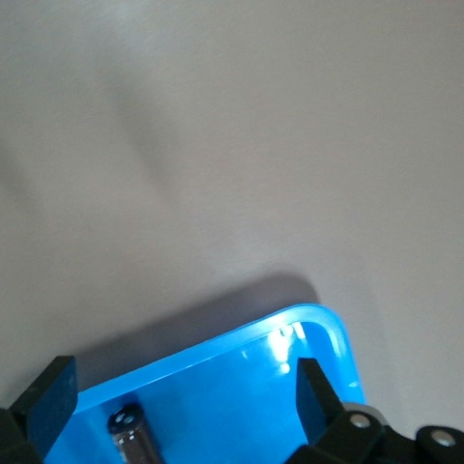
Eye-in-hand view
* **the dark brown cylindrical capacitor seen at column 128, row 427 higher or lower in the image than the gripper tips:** Lower
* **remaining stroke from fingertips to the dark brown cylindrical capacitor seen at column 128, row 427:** 10.7 cm
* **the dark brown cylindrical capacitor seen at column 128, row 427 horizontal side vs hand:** Left
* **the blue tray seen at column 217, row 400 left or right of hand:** Right
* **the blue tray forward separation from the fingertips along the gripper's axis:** 14.3 cm
